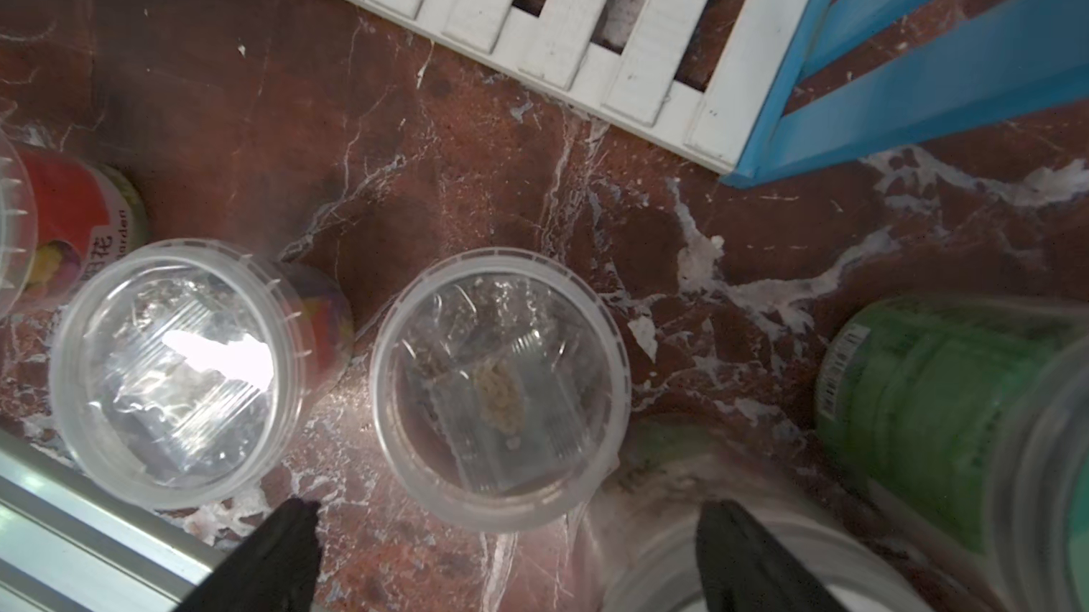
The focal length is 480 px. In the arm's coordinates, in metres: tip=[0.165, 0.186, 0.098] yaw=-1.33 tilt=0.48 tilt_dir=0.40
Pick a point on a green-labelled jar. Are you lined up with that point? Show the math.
Green-labelled jar: at (1018, 420)
Spot straight below the gripper: (520, 448)
Offset right in the image ≈ 0.114 m
Offset up in the image ≈ 0.014 m
Image right, in the arm's axes = (cos(yaw), sin(yaw)) = (cos(-1.33), sin(-1.33)) = (0.238, -0.971)
Image up, in the arm's axes = (-sin(yaw), cos(yaw)) = (0.971, 0.238)
Move = offset right × image right + offset up × image up = 0.114 × (0.238, -0.971) + 0.014 × (0.971, 0.238) = (0.041, -0.107) m
New position = tip + move = (0.165, 0.186) + (0.041, -0.107) = (0.206, 0.079) m
Length of the move = √(0.041² + (-0.107)²) = 0.115 m
Lined up (within 0.02 m)? 0.115 ≥ 0.02, so no
